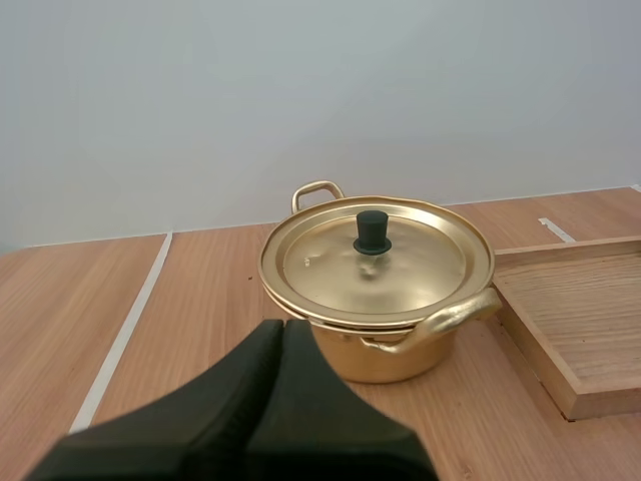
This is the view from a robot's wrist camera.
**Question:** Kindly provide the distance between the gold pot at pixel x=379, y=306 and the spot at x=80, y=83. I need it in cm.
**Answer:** 37.7

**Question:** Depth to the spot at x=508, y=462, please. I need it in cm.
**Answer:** 22.0

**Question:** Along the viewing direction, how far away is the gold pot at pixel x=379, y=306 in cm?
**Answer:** 23.8

